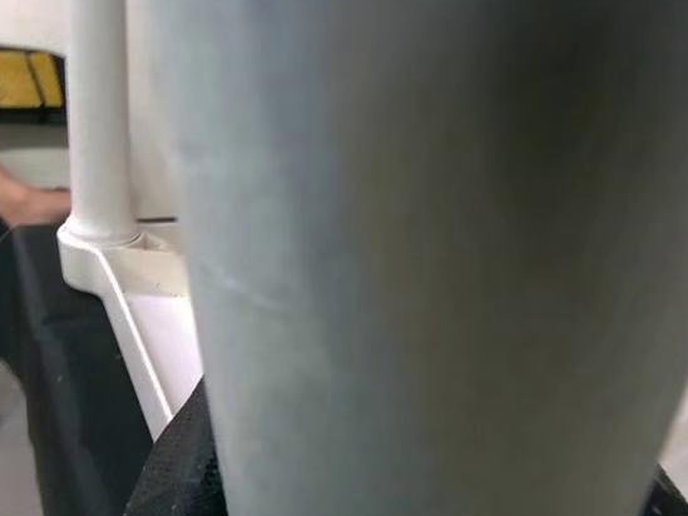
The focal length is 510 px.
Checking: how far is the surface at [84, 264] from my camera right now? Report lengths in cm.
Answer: Approximately 33.9 centimeters.
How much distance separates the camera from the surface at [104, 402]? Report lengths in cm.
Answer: Approximately 26.6 centimeters.
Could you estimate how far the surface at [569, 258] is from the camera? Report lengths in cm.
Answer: Approximately 4.3 centimeters.
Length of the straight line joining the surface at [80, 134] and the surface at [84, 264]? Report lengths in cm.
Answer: Approximately 8.7 centimeters.
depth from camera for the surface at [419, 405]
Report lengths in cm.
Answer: Approximately 4.8 centimeters.
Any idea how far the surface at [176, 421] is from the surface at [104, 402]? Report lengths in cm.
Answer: Approximately 22.6 centimeters.
